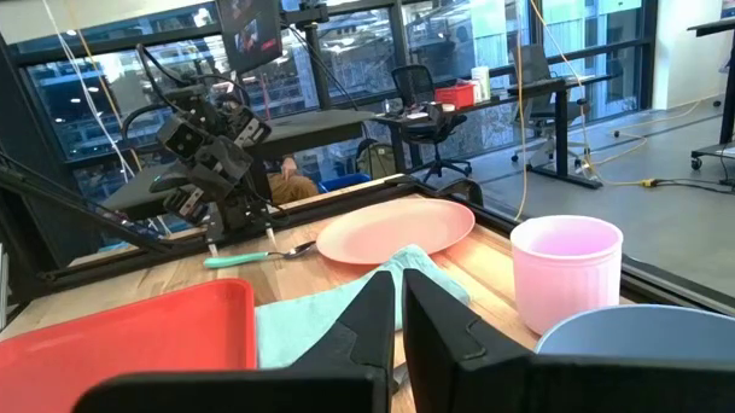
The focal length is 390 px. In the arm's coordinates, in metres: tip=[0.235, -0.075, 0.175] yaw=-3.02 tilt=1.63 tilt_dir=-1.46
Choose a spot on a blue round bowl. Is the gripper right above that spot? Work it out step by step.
Blue round bowl: at (628, 331)
Where the gripper would land: below the picture
Error right in the picture ≈ 0.149 m
Error up in the picture ≈ 0.130 m
Picture right, in the arm's axes = (cos(yaw), sin(yaw)) = (cos(-3.02), sin(-3.02)) = (-0.993, -0.121)
Picture up, in the arm's axes = (-sin(yaw), cos(yaw)) = (0.121, -0.993)
Move = error right × picture right + error up × picture up = 0.149 × (-0.993, -0.121) + 0.130 × (0.121, -0.993) = (-0.132, -0.147) m
Goal = tip + move = (0.235, -0.075) + (-0.132, -0.147) = (0.103, -0.222) m
Distance to move = √((-0.132)² + (-0.147)²) = 0.198 m
Lined up (within 0.02 m)? 0.198 ≥ 0.02, so no
